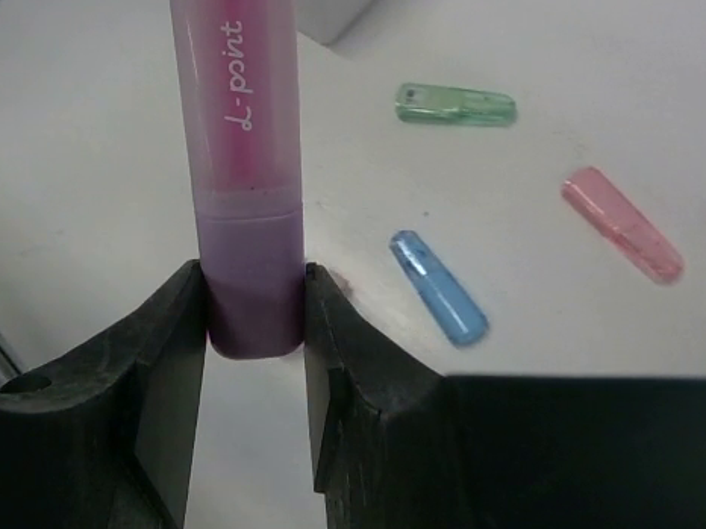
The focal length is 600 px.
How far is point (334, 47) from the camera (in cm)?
49.6
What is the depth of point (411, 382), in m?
0.076
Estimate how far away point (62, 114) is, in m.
0.541
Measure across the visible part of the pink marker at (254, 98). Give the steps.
Actual size ≈ 2.2 cm
Endpoints: (183, 100), (298, 97)
Apparent size = √((298 - 183)² + (100 - 97)²) = 115 px
